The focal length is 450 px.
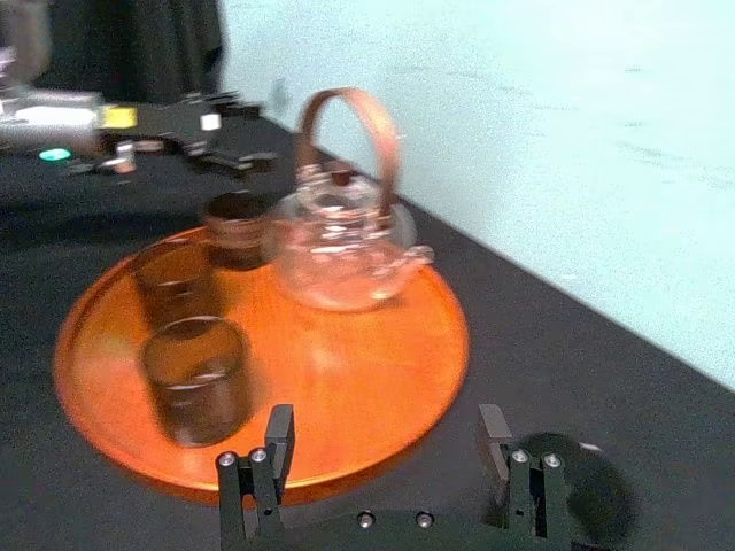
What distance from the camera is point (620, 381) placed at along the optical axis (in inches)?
15.00

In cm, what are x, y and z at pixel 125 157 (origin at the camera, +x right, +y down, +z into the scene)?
(-21.1, -10.8, 38.8)

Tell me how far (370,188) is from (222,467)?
30.6 centimetres

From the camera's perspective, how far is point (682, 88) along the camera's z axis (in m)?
0.35

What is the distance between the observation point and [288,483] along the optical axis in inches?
10.46

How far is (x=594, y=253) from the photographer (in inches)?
17.88

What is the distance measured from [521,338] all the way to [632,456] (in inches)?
5.11

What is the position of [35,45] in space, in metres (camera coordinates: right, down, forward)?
(-0.253, -0.179, 0.339)

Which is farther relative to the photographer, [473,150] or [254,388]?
[473,150]

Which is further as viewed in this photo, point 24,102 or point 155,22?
point 155,22

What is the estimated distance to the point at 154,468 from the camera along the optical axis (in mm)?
266

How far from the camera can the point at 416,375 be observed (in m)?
0.36

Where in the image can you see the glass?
[580,494]

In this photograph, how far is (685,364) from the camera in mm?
404

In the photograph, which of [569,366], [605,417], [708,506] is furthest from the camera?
[569,366]

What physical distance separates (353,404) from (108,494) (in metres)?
0.16

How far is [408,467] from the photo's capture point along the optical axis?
30.0 cm

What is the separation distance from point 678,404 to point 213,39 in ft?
3.45
